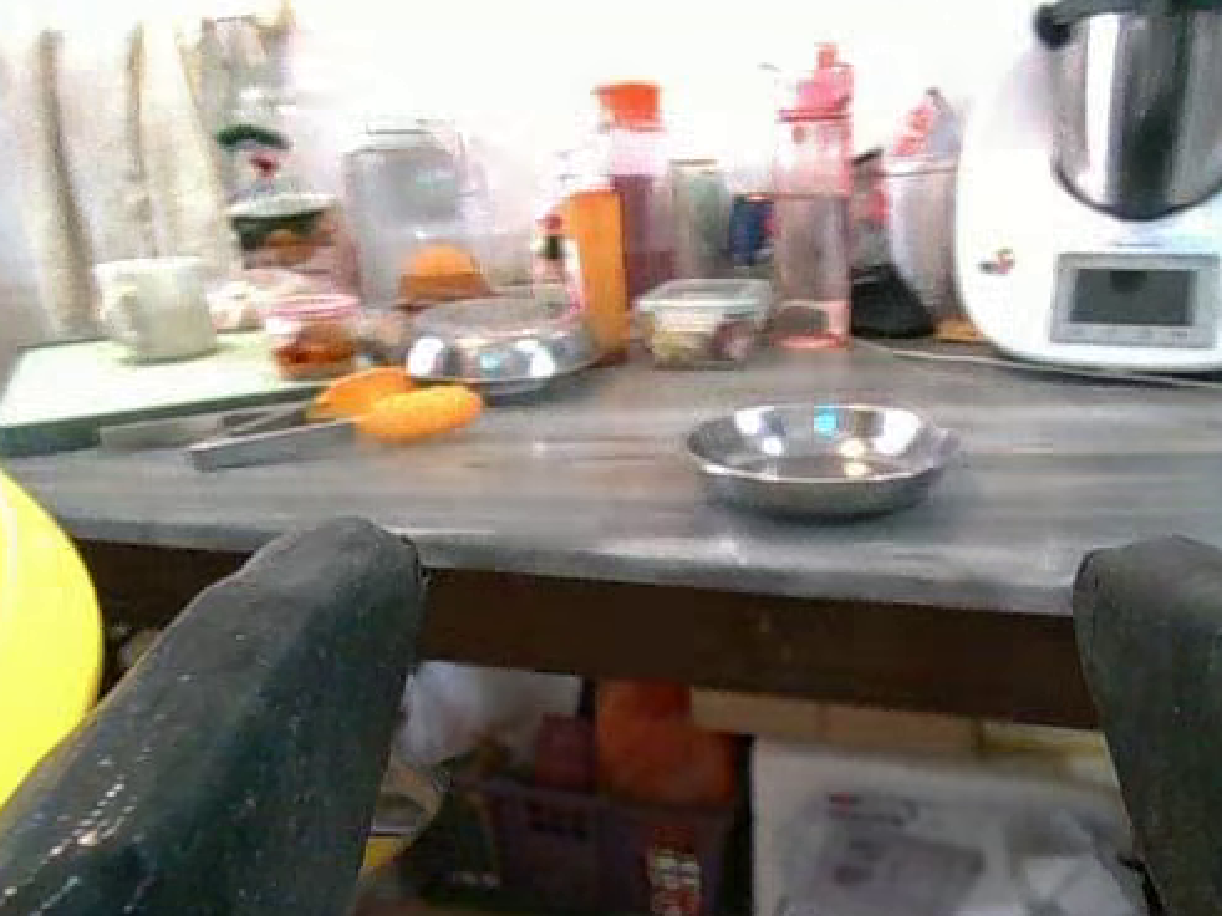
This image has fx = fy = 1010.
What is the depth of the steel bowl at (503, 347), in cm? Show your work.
True span ≈ 14.6 cm
Opposite edges: (409, 347), (593, 347)
Apparent span = 593 - 409 = 184 px
Distance = focal length · true span / apparent span = 1010 · 14.6 / 184 = 80.1 cm
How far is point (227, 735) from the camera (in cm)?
6.2
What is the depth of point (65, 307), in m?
1.294
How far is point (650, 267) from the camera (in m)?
1.024
